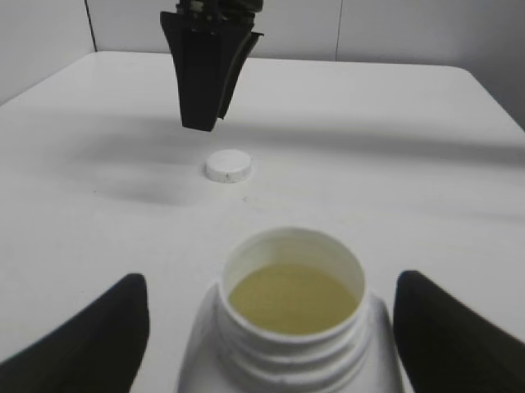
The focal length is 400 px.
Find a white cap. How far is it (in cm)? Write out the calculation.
Pixel: (226, 165)
Opposite edges: (206, 166), (251, 166)
Size in pixels = 251 - 206 = 45 px
Real size: about 4.2 cm
Distance from the camera = focal length * real size / size in pixels = 400 * 4.2 / 45 = 37.3 cm
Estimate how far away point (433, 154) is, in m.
0.41
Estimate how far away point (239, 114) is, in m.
0.49
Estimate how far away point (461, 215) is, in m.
0.33
